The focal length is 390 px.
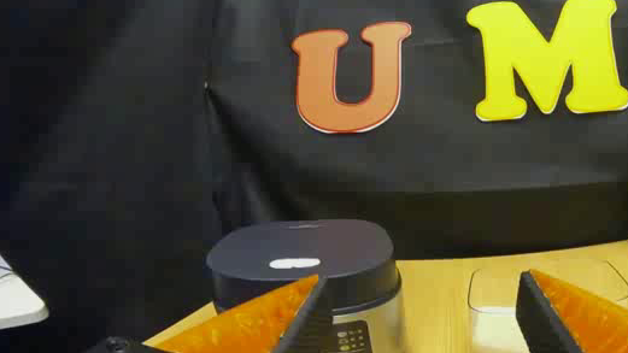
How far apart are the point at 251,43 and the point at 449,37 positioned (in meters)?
0.53

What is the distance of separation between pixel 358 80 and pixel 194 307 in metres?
0.82

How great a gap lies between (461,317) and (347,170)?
17.85 inches

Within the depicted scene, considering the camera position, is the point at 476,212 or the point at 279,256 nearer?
the point at 279,256

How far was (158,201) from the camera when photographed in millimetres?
946

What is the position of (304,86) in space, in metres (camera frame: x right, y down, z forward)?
(-0.029, -0.243, 0.903)

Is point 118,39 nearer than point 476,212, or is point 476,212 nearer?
point 476,212

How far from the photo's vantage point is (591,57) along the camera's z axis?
55.4cm

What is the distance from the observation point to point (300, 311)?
133 mm

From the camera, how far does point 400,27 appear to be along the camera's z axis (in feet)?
2.58

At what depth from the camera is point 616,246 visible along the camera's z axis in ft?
1.95

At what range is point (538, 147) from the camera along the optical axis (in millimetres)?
652

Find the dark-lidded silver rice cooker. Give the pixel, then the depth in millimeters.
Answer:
(351, 278), 321 millimeters

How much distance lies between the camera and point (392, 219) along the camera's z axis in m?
0.83

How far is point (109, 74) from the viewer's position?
85.2 cm

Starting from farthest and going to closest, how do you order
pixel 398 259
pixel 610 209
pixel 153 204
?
pixel 153 204 > pixel 398 259 > pixel 610 209

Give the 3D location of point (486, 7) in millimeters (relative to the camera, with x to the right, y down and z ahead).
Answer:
(345, -399, 661)

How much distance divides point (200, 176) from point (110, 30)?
500 millimetres
